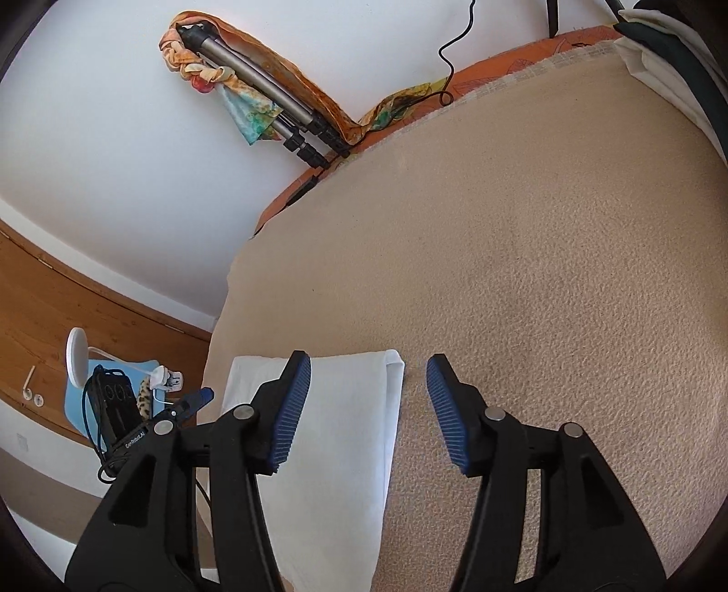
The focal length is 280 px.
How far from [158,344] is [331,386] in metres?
1.460

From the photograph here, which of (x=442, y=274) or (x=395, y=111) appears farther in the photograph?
(x=395, y=111)

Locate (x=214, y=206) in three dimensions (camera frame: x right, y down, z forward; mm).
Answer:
(-365, -193, 583)

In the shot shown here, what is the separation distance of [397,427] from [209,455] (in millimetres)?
116

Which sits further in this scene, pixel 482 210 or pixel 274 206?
pixel 274 206

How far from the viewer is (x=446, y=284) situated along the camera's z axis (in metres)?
0.168

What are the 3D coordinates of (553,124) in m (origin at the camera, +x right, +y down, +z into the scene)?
(0.138, -0.119, 0.146)

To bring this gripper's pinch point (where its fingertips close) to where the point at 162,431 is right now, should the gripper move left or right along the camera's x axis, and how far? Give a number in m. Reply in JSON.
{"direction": "left", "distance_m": 0.062}

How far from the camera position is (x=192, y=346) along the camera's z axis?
131.4cm

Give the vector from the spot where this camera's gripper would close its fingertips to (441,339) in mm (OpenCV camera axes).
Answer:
(42, -6, 27)

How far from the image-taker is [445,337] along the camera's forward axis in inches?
6.07

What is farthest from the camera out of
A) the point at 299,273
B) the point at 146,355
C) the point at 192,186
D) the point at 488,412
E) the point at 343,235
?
the point at 146,355

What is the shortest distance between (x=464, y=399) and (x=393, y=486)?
0.096 meters

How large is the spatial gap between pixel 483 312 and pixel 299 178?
45.1 centimetres

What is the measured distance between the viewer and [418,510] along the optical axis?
116mm

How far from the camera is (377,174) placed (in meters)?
0.275

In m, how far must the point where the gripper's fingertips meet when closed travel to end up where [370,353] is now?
0.054

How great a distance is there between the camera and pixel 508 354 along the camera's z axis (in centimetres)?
12.5

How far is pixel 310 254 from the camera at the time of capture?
0.304 m

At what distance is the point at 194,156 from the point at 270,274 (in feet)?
1.074

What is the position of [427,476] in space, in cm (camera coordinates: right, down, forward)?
(3.3, 10.2, 12.4)

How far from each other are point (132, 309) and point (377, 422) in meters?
1.581

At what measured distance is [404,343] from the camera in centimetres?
17.3

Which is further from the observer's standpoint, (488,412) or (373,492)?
(373,492)

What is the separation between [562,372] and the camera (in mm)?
102

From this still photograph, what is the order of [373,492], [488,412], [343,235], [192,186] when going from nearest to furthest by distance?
[488,412], [373,492], [343,235], [192,186]

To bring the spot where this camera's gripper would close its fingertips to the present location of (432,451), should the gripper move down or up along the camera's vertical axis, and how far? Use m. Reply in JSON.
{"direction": "down", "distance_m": 0.052}
